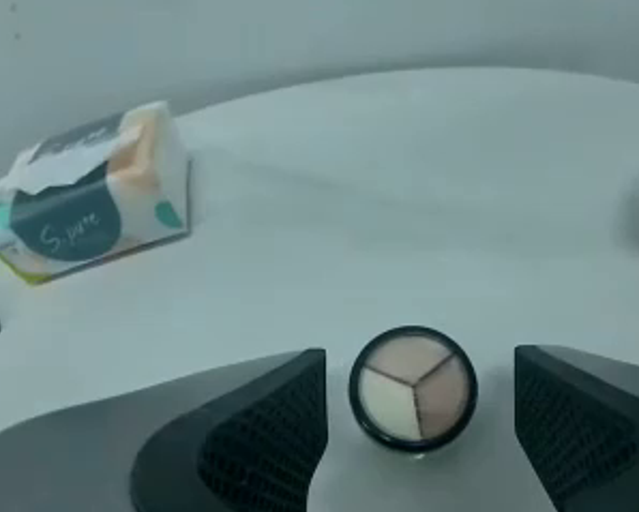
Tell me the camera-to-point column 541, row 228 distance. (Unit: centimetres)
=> 17.1
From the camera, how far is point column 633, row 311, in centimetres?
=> 12.6
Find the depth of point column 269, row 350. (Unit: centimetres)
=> 15.7
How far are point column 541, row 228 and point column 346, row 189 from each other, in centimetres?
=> 13.1
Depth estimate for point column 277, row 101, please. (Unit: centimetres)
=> 30.1
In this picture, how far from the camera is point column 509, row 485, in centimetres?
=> 10.3
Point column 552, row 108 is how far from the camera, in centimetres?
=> 25.5
